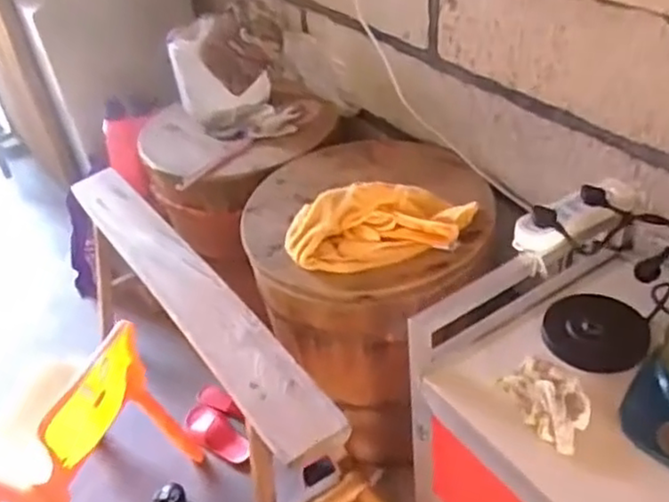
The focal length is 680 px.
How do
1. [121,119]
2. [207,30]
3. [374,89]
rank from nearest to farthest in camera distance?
[207,30]
[374,89]
[121,119]

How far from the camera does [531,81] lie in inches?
49.11

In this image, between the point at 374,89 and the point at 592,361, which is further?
the point at 374,89

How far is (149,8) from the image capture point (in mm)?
2288

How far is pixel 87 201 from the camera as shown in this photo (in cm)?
179.9

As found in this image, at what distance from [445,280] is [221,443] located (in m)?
0.848

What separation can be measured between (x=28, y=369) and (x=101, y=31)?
3.620 ft

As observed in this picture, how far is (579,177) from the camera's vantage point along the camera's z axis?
4.030 ft

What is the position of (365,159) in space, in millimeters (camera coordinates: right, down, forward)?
(71, -212, 1596)

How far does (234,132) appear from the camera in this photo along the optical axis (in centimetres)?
170.5

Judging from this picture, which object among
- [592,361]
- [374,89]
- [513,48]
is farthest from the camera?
[374,89]

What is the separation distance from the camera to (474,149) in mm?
1513

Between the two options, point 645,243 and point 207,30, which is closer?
point 645,243

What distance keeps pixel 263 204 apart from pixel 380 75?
21.31 inches

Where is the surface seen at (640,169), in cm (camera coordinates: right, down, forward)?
(49.2, -13.1, 112.2)

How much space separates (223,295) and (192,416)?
0.570 metres

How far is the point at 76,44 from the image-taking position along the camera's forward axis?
7.142ft

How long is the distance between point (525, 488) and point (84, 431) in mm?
875

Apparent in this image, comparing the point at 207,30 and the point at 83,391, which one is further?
the point at 207,30

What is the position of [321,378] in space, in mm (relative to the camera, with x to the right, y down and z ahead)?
(-26, 256, 1362)

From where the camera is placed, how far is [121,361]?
4.687ft

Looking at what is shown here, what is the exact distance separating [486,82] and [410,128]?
1.350ft

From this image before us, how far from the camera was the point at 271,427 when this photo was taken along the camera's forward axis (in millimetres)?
1188
